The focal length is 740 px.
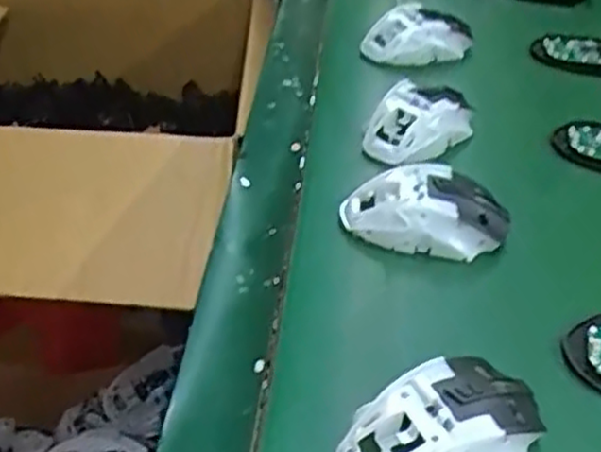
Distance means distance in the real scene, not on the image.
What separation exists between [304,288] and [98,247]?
0.845ft

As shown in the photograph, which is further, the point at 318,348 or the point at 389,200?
the point at 389,200

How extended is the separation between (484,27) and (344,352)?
1.645 feet

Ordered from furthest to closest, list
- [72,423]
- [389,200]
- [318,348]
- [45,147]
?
1. [72,423]
2. [45,147]
3. [389,200]
4. [318,348]

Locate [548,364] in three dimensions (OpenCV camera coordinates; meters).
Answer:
(0.153, 0.085, 0.463)

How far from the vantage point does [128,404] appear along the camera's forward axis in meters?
0.842

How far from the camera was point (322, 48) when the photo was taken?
0.742m

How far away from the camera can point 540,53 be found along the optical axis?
77.1 cm

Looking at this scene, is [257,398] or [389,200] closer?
[257,398]

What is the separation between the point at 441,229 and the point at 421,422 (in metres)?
0.171

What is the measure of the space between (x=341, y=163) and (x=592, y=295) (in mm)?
213

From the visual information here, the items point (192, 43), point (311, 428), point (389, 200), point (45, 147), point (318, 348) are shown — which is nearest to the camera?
point (311, 428)

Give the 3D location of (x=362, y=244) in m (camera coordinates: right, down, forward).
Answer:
(0.044, 0.013, 0.533)

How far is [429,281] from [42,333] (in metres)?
0.914

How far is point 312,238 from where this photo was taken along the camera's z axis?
531 mm

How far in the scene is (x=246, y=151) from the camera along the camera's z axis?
59.9 cm

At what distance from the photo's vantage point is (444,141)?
615 mm

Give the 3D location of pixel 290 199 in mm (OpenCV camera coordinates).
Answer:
(-8, -20, 566)

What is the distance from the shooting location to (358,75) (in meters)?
0.713

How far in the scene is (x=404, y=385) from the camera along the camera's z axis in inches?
15.72

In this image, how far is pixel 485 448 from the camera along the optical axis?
1.239ft

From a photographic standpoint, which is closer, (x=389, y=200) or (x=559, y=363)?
(x=559, y=363)

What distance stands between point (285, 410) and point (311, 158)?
24.2cm
